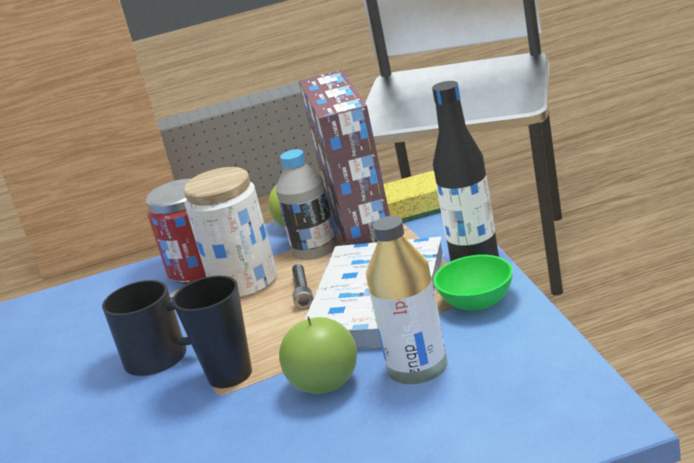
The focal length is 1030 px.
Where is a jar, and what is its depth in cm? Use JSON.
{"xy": [230, 228], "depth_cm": 126.3}
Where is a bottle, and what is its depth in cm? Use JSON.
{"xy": [304, 208], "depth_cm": 133.4}
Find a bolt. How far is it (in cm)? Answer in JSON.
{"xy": [301, 289], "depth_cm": 124.8}
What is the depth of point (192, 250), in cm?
135.1
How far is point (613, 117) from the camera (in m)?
3.279
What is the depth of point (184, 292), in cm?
113.0
